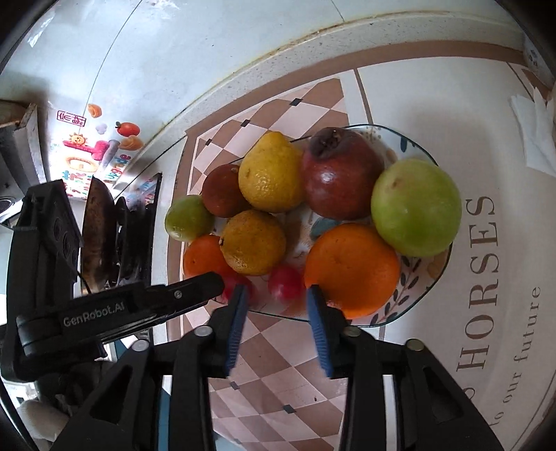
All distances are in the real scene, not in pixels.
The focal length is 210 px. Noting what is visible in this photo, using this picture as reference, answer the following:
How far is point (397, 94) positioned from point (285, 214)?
0.174m

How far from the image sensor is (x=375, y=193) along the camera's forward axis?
0.343 feet

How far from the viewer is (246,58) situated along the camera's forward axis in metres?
0.221

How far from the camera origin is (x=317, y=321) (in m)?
0.092

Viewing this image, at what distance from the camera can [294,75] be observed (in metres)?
0.234

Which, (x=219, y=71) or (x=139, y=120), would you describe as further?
(x=139, y=120)

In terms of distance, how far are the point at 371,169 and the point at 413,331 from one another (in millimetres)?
127

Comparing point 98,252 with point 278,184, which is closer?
point 278,184

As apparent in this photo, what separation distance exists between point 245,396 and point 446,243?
270 mm

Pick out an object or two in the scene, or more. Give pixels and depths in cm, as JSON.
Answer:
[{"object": "big orange", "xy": [351, 267], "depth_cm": 11.5}]

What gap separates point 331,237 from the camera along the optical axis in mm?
130

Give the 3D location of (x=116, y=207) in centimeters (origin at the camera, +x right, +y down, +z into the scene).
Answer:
(-36.9, -6.5, 39.1)

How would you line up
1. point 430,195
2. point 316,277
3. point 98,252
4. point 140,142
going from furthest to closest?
point 140,142
point 98,252
point 316,277
point 430,195

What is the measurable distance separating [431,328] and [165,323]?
0.399 meters

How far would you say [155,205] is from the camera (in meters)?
0.408

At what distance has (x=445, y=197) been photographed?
0.260ft

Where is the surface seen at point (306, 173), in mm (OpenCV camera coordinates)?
(19, -39, 132)

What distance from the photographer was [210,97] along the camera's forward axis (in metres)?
0.284
